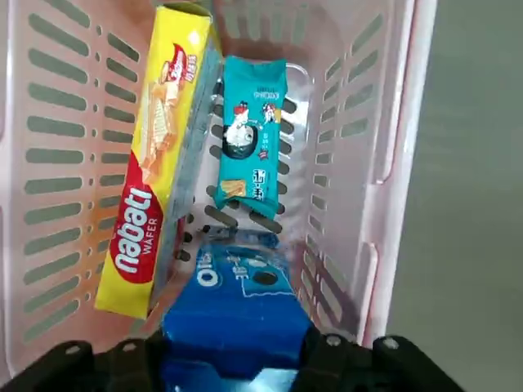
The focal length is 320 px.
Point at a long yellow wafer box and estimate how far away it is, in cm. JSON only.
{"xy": [184, 53], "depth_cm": 18.6}
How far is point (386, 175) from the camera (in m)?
0.140
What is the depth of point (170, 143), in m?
0.193
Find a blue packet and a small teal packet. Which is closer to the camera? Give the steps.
Blue packet: pixel (239, 320), depth ~ 11.5 cm
Small teal packet: pixel (255, 87), depth ~ 24.7 cm
Comparison: 11.5 < 24.7
Answer: blue packet
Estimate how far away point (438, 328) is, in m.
0.301
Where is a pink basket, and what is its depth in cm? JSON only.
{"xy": [356, 53], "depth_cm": 18.3}
